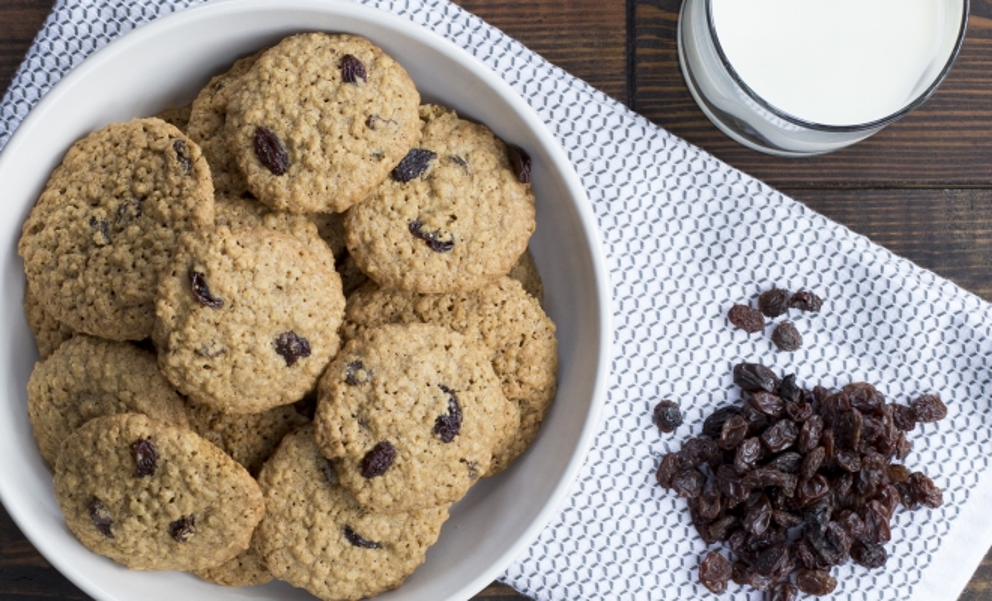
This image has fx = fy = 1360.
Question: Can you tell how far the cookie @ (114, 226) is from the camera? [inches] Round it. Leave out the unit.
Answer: 17

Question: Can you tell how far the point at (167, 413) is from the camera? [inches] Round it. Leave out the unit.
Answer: 18

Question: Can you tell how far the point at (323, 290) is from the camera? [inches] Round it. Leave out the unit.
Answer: 17

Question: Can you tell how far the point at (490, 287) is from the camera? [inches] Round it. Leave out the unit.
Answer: 18

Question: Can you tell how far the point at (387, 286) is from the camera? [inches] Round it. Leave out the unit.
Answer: 18

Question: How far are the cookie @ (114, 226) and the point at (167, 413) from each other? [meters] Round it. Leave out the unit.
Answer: 0.06

